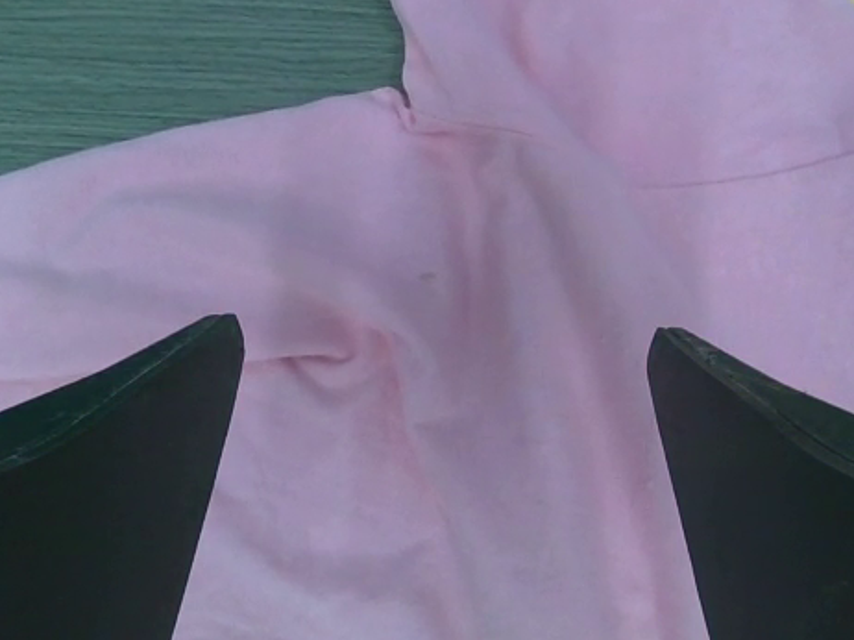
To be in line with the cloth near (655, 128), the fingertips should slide seventy-seven millimetres right.
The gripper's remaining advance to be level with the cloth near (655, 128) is one hundred twenty-seven millimetres.
